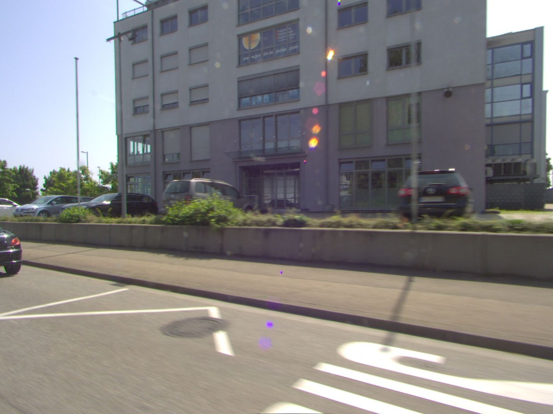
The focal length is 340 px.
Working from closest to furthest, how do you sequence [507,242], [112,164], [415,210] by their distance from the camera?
[507,242] < [415,210] < [112,164]

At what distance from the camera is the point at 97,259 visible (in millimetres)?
10329

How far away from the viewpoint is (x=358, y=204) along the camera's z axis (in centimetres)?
2475

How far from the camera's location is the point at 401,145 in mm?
19499

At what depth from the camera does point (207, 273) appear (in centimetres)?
792

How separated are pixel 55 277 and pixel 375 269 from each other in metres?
7.62

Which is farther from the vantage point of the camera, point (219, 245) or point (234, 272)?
point (219, 245)

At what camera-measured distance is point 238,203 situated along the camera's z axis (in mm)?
14399

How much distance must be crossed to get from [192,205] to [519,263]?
948 cm

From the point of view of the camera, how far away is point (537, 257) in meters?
6.04

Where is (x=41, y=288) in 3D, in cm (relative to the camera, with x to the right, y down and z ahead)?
(-474, 160, 704)

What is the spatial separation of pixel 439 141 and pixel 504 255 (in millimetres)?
13790

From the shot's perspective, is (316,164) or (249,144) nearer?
(316,164)

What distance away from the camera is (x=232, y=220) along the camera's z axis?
34.4ft

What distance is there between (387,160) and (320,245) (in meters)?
13.3

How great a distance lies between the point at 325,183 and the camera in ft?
71.3

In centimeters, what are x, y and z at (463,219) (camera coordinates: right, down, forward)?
(409, 26, 728)

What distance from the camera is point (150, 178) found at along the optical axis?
33511mm

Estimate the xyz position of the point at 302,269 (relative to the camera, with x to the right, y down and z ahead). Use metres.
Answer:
(0.61, 1.42, 7.91)

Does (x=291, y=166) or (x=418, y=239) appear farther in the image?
(x=291, y=166)

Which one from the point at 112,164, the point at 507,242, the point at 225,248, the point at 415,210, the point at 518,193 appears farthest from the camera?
the point at 112,164

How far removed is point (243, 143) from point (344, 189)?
7988mm

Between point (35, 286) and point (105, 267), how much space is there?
1.72 metres
